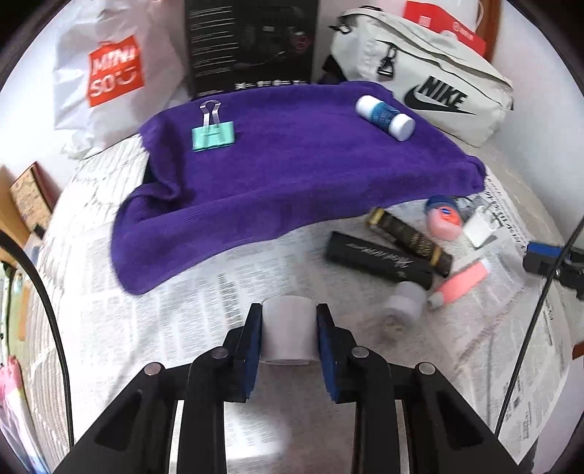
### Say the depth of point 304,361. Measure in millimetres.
96 millimetres

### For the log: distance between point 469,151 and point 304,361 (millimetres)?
433 millimetres

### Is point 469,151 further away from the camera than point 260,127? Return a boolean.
true

